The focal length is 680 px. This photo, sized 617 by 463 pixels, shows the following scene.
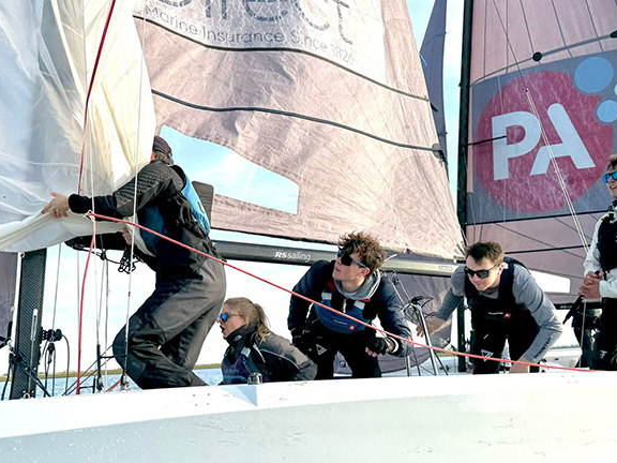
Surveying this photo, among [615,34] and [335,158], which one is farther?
[615,34]

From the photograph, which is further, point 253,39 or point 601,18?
point 601,18

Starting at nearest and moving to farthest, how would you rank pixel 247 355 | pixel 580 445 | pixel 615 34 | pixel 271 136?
1. pixel 580 445
2. pixel 247 355
3. pixel 271 136
4. pixel 615 34

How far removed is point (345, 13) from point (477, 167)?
340 cm

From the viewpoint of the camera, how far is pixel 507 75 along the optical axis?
748 centimetres

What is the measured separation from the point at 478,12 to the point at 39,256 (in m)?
6.79

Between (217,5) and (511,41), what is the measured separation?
4742 millimetres

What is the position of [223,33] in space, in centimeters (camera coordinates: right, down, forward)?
(-49, -113, 389)

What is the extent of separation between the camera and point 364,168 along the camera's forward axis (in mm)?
4178

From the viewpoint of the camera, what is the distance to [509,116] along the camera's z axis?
7.23m

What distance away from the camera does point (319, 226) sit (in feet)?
12.7

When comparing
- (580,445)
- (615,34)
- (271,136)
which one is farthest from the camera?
(615,34)

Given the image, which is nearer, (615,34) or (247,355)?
(247,355)

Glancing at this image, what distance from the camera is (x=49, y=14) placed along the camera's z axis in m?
2.22

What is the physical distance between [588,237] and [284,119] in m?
4.37

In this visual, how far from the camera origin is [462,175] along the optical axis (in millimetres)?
7262

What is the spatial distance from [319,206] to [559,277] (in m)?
4.06

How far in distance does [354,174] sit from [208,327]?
5.96 ft

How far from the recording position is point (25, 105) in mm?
2156

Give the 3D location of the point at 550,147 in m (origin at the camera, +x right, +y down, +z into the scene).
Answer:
(2.51, -0.87, 6.94)

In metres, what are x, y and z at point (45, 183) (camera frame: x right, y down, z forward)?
(-0.82, -0.15, 2.14)

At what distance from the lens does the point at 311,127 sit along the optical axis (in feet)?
13.0

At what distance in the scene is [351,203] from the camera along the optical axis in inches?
159
